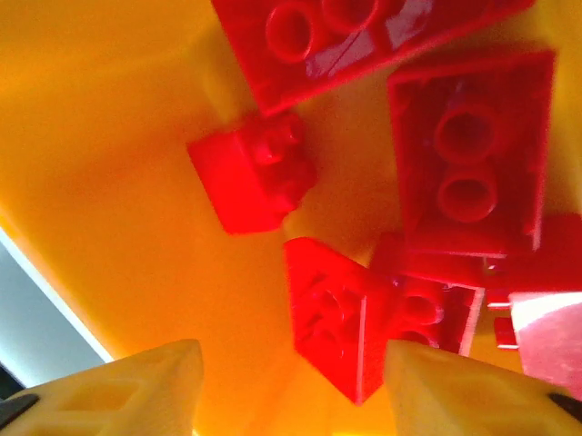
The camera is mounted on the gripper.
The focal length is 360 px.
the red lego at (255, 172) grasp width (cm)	3.4
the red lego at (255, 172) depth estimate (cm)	10.5
